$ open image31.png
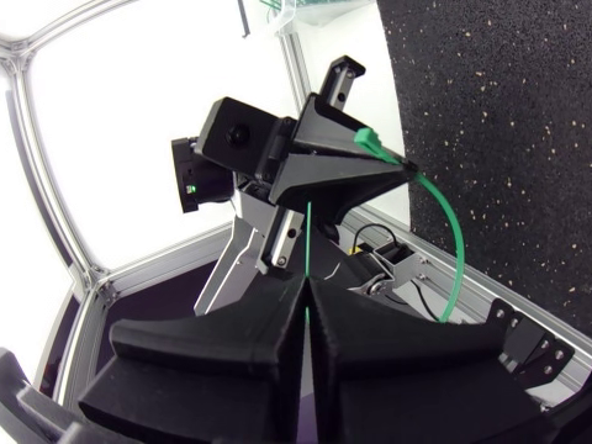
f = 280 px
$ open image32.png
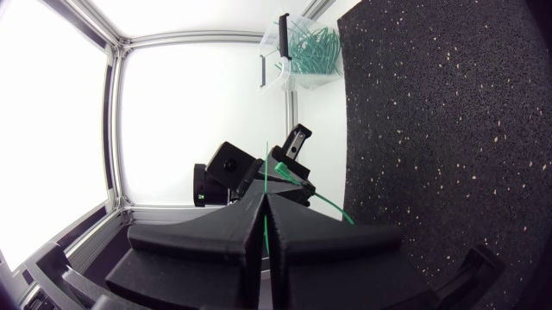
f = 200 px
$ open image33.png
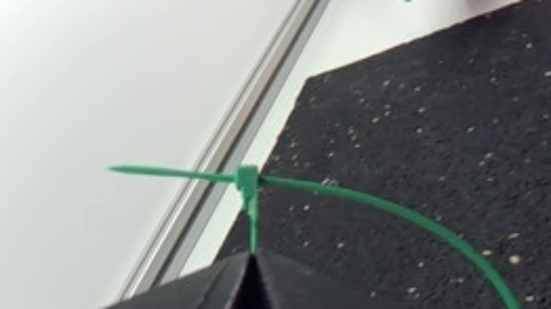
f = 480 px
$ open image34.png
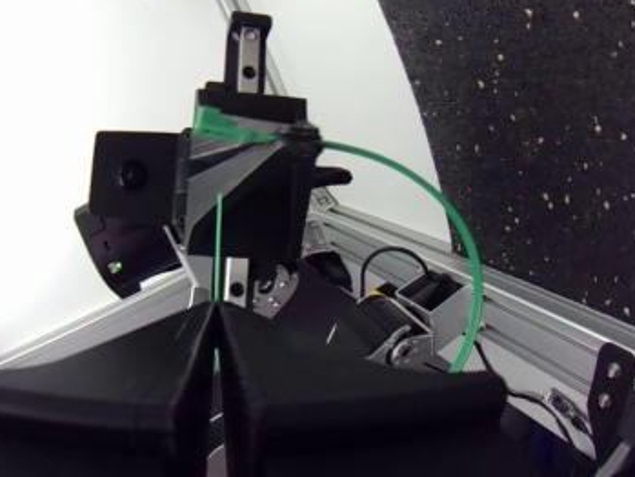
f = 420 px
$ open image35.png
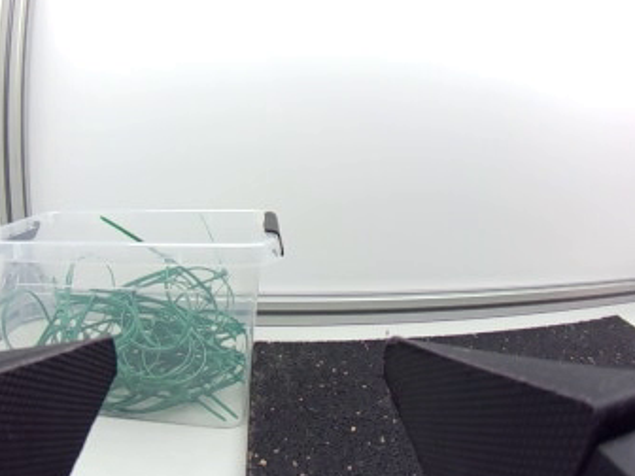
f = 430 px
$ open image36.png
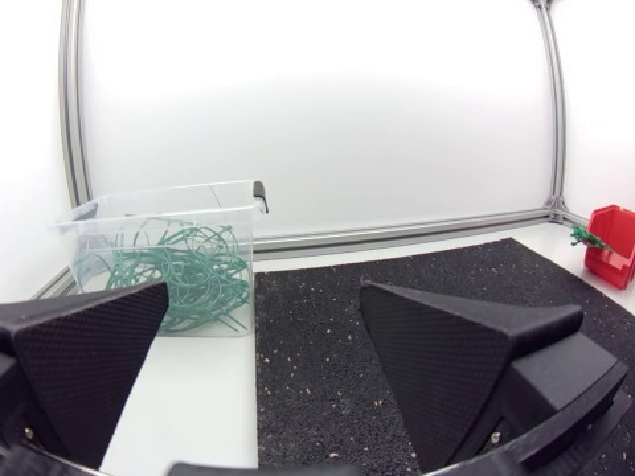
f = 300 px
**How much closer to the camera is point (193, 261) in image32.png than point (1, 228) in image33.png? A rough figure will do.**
16 inches

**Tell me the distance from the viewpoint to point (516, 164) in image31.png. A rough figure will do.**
10 inches

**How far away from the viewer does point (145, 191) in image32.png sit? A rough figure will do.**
27 inches

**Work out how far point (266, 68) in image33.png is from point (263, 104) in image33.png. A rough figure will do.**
2 inches

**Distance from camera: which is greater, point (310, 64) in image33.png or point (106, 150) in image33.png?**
Point (310, 64) in image33.png

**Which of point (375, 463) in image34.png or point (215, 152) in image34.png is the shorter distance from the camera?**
Point (375, 463) in image34.png

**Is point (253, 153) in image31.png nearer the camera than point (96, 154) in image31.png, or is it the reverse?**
Point (253, 153) in image31.png

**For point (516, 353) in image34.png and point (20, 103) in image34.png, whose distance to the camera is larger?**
Point (20, 103) in image34.png

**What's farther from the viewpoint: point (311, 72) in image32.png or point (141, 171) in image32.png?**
Point (141, 171) in image32.png

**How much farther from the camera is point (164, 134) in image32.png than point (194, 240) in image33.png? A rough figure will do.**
6 inches

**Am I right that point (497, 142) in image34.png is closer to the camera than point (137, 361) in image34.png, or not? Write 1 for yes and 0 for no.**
0

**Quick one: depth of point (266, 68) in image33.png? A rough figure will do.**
26 inches

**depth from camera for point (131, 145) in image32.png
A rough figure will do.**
26 inches

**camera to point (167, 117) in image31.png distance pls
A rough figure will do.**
24 inches

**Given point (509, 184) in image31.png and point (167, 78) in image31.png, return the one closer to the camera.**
Point (509, 184) in image31.png

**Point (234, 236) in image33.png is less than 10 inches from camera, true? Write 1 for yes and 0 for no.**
0

